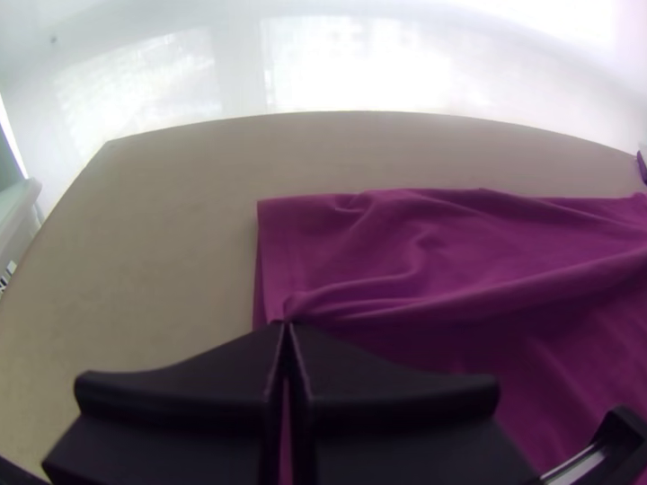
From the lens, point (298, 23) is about 15.4 in away.
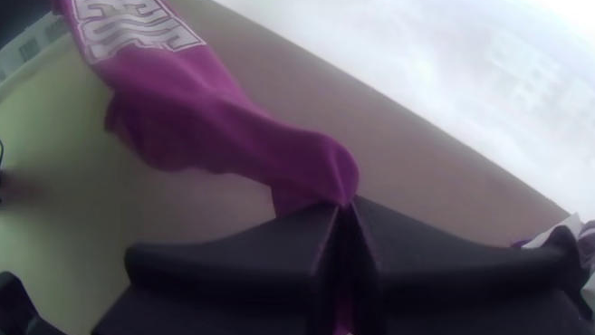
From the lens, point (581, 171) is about 16.8 in away.
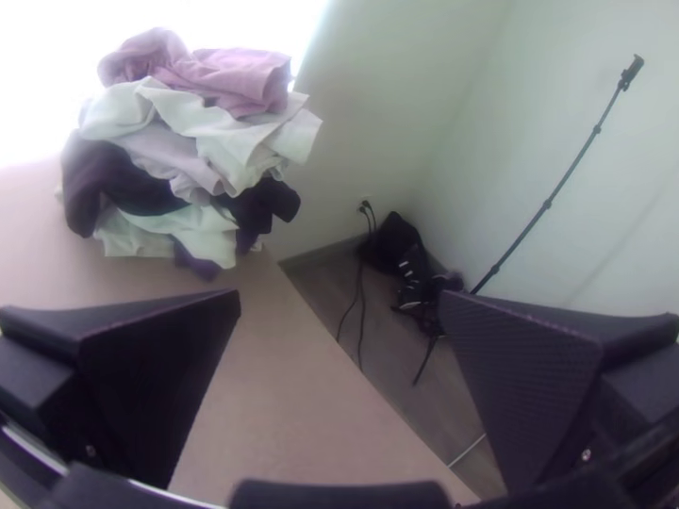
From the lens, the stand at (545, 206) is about 36.3 in away.
